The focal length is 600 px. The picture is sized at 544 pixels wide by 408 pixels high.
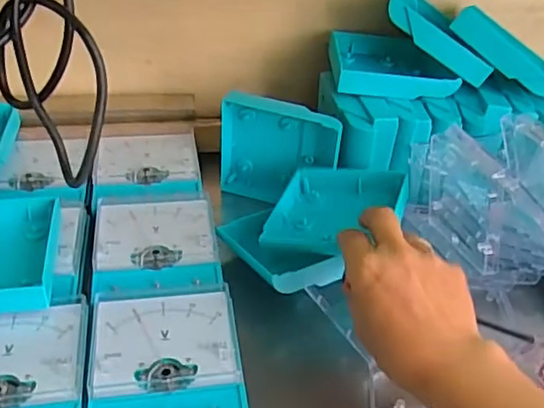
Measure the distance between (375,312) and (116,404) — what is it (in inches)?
6.76

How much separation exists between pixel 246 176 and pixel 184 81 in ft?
0.450

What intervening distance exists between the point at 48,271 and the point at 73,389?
0.320ft

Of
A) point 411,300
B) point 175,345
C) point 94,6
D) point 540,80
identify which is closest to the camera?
point 411,300

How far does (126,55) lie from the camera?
2.092 ft

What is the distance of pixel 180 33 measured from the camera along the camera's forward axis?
0.643 metres

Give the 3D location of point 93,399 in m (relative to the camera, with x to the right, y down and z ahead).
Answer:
(-0.112, 0.123, 0.377)

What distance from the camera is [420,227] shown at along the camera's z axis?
53.4cm

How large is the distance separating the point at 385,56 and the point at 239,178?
0.199 metres

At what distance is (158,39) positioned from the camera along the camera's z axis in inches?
25.25

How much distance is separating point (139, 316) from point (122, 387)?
0.058 metres

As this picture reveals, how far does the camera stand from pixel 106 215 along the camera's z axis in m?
0.512

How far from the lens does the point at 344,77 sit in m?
0.557

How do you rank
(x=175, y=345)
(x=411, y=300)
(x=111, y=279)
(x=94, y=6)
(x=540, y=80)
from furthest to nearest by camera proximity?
(x=94, y=6), (x=540, y=80), (x=111, y=279), (x=175, y=345), (x=411, y=300)

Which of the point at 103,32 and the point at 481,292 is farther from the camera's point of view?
the point at 103,32

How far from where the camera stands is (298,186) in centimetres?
55.8

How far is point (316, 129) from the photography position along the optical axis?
55.4cm

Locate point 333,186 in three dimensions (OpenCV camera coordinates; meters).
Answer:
(0.056, -0.016, 0.550)

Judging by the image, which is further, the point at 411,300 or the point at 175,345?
the point at 175,345

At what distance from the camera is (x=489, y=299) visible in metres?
0.496

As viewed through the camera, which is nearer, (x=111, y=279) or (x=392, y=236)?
(x=392, y=236)

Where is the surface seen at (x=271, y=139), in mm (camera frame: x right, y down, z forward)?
(0, -62, 579)

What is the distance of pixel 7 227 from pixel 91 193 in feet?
0.284
